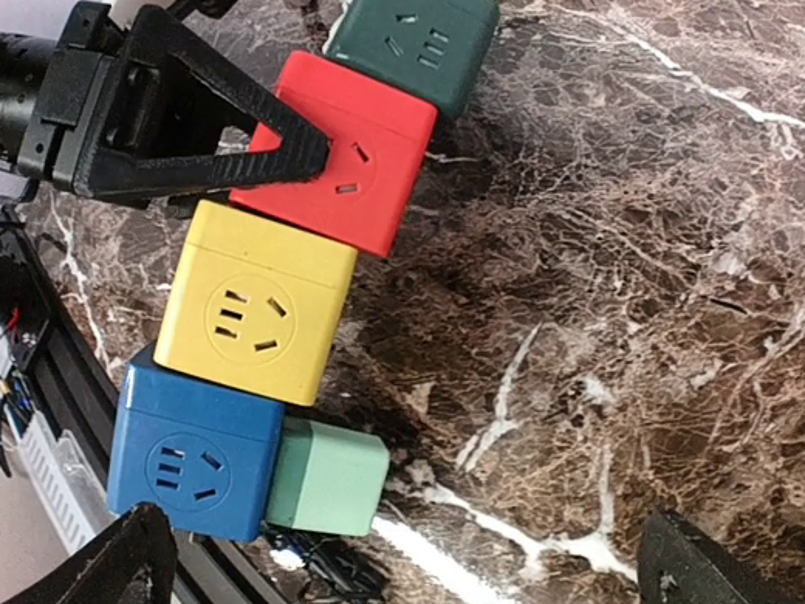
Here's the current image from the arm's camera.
<question>If the photo were rotated 180 degrees, would the blue cube at (194, 451) be to the left or right of the dark green cube at (418, 28)?
A. right
B. left</question>
<answer>A.</answer>
<question>If something were placed exactly halfway between the red cube at (376, 126) and the blue cube at (194, 451), would it appear to the right of the red cube at (376, 126)?
A. no
B. yes</question>
<answer>A.</answer>
<question>A scanner reads this picture one horizontal line at a time, beginning with the top line. Which of the red cube at (376, 126) or the dark green cube at (418, 28) does it reach first?
A. the red cube
B. the dark green cube</question>
<answer>B.</answer>
